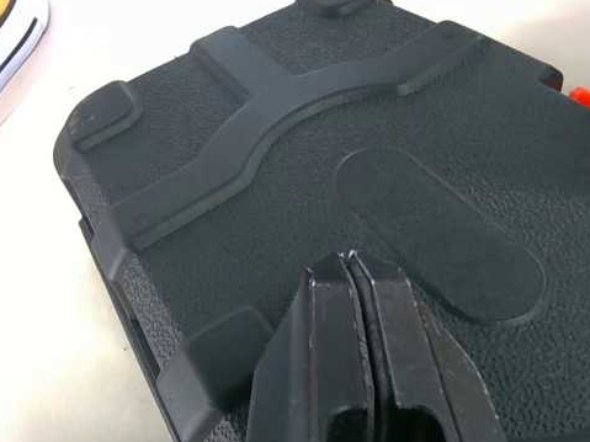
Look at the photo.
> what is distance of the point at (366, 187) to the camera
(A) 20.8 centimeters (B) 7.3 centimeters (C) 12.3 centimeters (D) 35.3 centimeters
(C)
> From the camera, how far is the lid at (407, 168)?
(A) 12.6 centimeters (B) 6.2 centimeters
(A)
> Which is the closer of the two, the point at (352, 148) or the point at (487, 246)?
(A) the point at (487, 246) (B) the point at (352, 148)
(A)
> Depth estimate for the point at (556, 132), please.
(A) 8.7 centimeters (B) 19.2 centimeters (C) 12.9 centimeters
(C)
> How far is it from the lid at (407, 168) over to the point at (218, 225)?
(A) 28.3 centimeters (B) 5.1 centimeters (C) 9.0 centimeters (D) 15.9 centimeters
(B)
